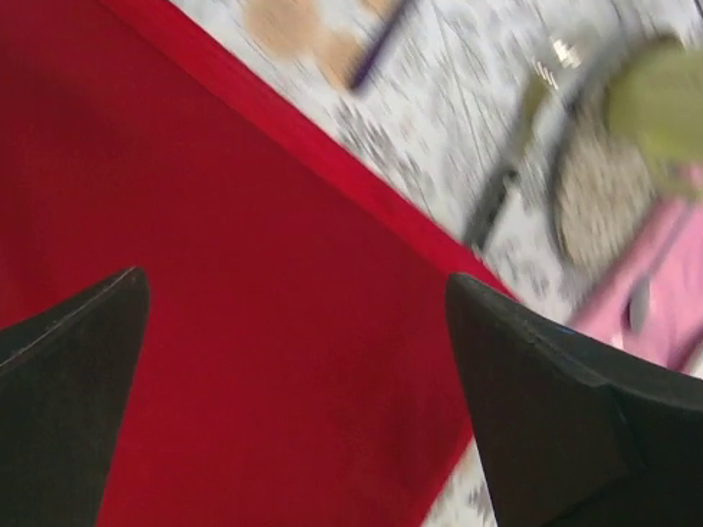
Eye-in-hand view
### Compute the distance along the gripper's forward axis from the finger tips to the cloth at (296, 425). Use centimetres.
3.4 centimetres

